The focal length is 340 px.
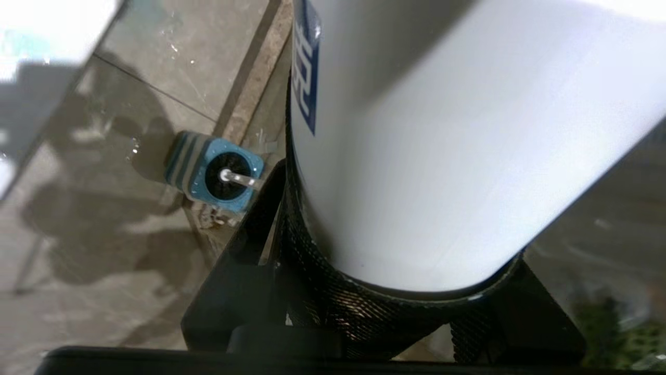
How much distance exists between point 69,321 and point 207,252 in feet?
0.803

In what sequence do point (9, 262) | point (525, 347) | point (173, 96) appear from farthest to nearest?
point (173, 96), point (9, 262), point (525, 347)

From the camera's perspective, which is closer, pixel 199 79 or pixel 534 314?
pixel 534 314

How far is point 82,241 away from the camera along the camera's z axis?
54.6 centimetres

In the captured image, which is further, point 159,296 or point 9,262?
point 159,296

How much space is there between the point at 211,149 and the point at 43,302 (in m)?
0.355

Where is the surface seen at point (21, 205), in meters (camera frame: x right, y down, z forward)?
(-0.464, 0.025, 0.488)

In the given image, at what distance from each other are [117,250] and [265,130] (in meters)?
0.351

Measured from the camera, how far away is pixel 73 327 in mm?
553

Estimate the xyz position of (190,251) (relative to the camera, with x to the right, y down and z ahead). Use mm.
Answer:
(-291, 127, 672)

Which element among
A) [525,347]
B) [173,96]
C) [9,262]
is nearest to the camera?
[525,347]

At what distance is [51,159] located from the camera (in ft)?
1.655

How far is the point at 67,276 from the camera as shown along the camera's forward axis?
0.538 metres

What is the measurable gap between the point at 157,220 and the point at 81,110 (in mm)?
220

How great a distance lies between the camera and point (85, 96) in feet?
1.712

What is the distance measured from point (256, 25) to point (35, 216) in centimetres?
52.6

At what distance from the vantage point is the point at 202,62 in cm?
64.0

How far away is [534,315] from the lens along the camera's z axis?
0.074 m

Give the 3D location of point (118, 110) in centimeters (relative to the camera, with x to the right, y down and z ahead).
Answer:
(-36.4, -13.2, 55.6)

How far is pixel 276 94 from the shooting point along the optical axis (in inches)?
27.80

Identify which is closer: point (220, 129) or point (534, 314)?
point (534, 314)

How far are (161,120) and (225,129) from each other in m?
0.120

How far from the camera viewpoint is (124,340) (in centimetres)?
61.1
